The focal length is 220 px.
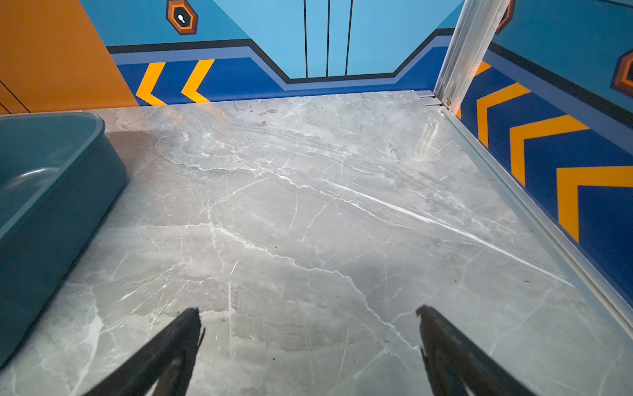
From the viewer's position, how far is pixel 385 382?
0.144m

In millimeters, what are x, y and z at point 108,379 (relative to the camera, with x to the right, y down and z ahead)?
(-55, 48, 61)

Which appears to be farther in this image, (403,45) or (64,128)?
(403,45)

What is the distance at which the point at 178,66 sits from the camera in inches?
15.11

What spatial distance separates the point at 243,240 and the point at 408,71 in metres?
0.413

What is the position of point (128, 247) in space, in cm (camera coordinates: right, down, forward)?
(-17.1, 4.8, 21.0)

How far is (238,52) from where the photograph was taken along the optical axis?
37.7cm

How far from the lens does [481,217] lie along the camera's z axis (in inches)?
8.80

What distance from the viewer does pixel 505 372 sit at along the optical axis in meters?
0.061

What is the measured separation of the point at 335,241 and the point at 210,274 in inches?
4.47

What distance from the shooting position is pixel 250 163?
0.284m

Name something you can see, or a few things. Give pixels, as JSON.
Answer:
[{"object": "aluminium rail", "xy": [513, 192]}]

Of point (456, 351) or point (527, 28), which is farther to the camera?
point (527, 28)

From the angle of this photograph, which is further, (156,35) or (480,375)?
(156,35)

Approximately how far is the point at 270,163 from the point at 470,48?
381mm

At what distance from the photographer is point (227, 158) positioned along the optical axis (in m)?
0.291

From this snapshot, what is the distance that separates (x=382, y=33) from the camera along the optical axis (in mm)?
374

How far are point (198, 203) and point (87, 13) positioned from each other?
34.2 cm
